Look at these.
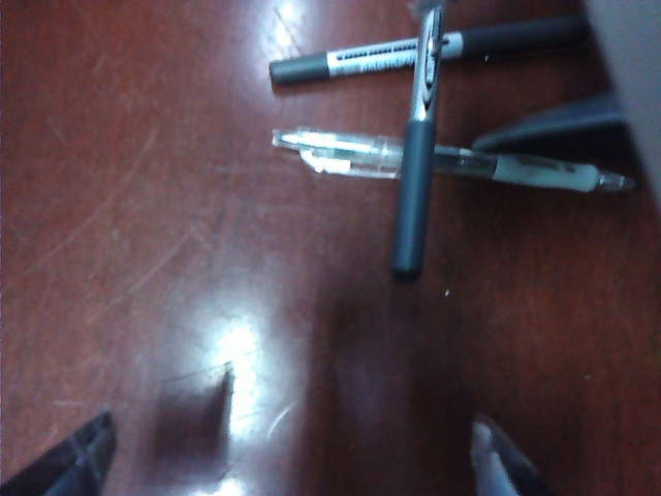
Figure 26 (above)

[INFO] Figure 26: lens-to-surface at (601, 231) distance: 18.8 cm
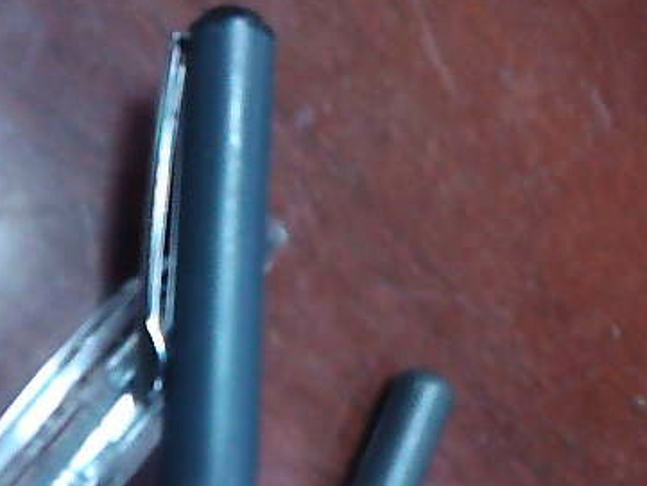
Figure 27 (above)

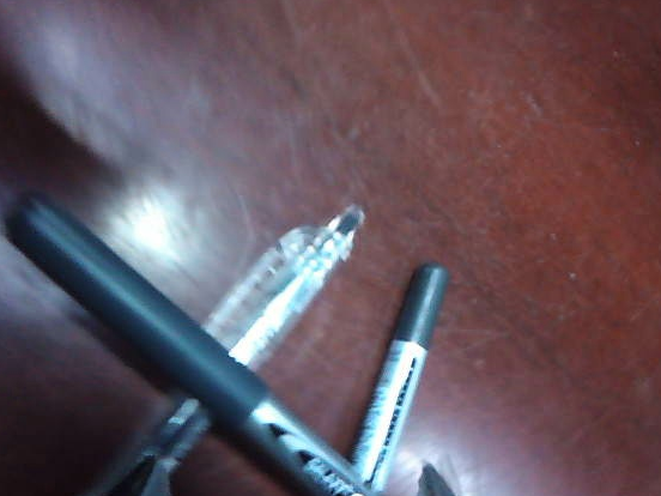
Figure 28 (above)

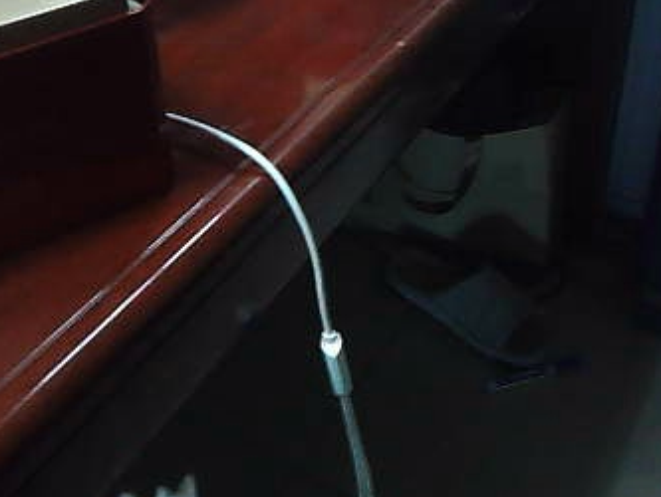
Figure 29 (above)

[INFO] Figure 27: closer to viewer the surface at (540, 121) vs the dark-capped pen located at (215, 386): the dark-capped pen located at (215, 386)
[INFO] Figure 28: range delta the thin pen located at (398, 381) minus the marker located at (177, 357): 3.4 cm
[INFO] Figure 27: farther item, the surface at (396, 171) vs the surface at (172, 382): the surface at (396, 171)
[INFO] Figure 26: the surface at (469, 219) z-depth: 18.6 cm
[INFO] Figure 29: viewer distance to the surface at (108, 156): 34.1 cm
